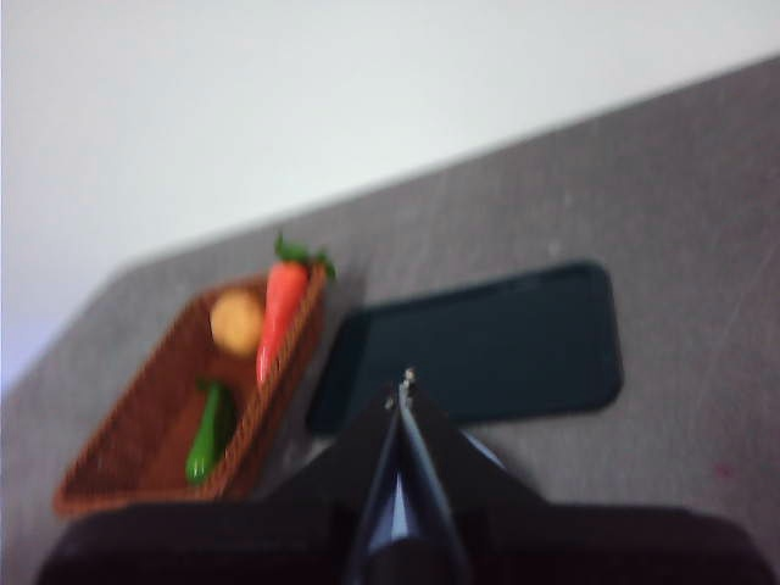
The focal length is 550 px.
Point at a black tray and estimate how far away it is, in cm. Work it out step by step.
Location: (488, 347)
Endpoints: (323, 369), (617, 332)
Span in pixels = √((617 − 323)² + (369 − 332)²) = 296 px
Physical span ≈ 27.1 cm
Distance from the camera = focal length × physical span / span in pixels = 550 × 27.1 / 296 = 50.4 cm
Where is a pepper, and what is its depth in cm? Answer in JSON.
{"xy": [210, 432], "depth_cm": 48.0}
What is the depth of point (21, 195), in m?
0.95
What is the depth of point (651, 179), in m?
0.54
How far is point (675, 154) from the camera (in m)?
0.56
